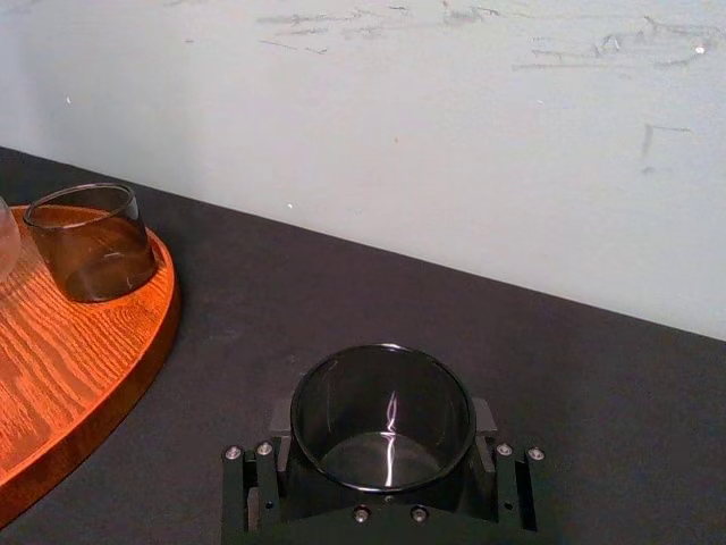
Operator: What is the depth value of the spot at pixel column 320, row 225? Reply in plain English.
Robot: It's roughly 40.2 cm from the lens.
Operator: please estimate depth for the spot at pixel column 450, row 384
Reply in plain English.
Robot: That's 18.0 cm.
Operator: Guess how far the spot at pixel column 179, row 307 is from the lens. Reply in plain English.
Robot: About 30.7 cm from the camera.
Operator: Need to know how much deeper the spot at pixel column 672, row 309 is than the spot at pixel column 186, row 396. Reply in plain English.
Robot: 4.6 cm.
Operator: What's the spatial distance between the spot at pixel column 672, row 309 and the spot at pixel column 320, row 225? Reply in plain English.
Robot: Best guess: 27.5 cm.
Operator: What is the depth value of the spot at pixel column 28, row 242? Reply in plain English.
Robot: 38.2 cm or so.
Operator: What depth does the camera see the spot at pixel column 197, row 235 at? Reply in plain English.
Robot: Its depth is about 40.1 cm.
